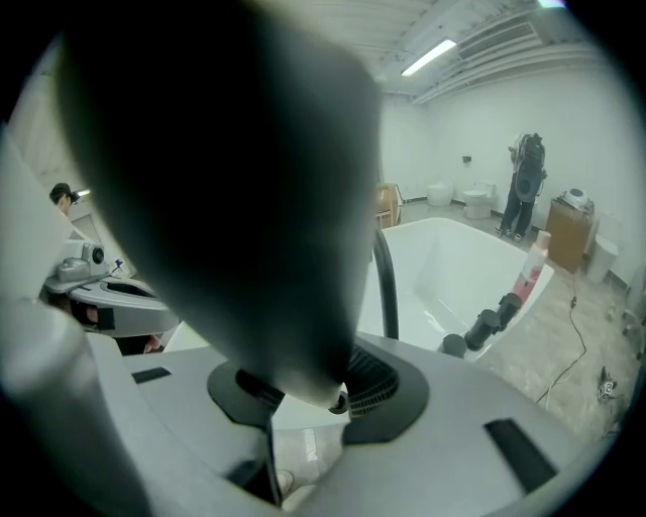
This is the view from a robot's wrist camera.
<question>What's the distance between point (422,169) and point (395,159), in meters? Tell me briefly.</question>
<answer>Roughly 0.81 metres.</answer>
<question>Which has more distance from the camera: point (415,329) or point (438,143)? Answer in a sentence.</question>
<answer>Point (438,143) lies farther out.</answer>
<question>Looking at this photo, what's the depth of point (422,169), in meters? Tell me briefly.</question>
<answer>About 3.16 metres from the camera.</answer>
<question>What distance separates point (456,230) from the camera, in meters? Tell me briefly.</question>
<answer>About 0.71 metres.</answer>
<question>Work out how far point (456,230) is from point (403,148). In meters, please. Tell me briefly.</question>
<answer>Straight line: 3.49 metres.</answer>
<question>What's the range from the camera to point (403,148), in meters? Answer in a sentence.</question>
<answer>That's 2.96 metres.</answer>
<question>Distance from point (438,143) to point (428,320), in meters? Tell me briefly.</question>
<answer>roughly 4.25 metres</answer>
